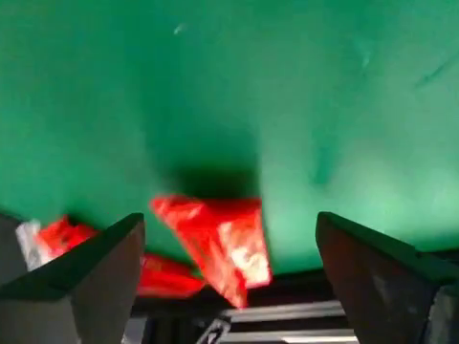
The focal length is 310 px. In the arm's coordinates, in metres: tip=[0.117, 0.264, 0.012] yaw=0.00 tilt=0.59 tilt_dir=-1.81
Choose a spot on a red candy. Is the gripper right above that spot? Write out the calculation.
Red candy: at (215, 234)
Where the gripper would land: (236, 225)
Error right in the image ≈ -0.007 m
Error up in the image ≈ 0.003 m
Image right, in the arm's axes = (cos(yaw), sin(yaw)) = (cos(0.00), sin(0.00)) = (1.000, 0.000)
Image up, in the arm's axes = (-sin(yaw), cos(yaw)) = (0.000, 1.000)
Move = error right × image right + error up × image up = -0.007 × (1.000, 0.000) + 0.003 × (0.000, 1.000) = (-0.007, 0.003) m
New position = tip + move = (0.117, 0.264) + (-0.007, 0.003) = (0.110, 0.267) m
Length of the move = √((-0.007)² + 0.003²) = 0.008 m
Lined up (within 0.02 m)? 0.008 < 0.02, so yes
